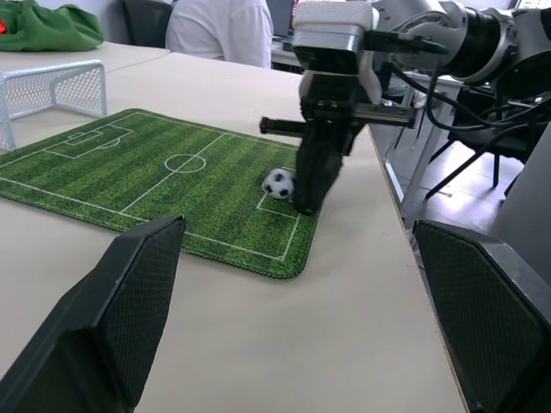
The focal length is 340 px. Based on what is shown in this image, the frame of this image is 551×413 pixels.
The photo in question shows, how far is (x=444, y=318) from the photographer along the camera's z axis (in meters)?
0.08

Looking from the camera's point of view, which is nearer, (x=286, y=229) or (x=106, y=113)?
(x=286, y=229)

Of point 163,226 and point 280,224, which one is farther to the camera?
point 280,224

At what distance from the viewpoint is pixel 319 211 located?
0.27 metres

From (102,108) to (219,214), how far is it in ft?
0.73

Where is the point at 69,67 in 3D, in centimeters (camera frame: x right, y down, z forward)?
(-18.1, -12.4, 29.6)

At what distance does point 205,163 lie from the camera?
31.2 centimetres

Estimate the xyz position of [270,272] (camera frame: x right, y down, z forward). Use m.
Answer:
(-0.003, 0.039, 0.204)

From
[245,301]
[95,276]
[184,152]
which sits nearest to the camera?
[95,276]

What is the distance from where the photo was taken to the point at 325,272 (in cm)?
21.6

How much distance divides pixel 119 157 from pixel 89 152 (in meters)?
0.03

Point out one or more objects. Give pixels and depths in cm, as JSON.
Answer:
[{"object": "white shirt", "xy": [219, 30], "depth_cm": 94.9}]

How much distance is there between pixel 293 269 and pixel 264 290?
24 mm

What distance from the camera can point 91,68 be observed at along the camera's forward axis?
0.32 meters

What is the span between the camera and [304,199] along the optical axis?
25.0 centimetres

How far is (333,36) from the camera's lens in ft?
0.70

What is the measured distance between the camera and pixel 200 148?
339mm

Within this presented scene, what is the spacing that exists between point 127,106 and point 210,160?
0.19m
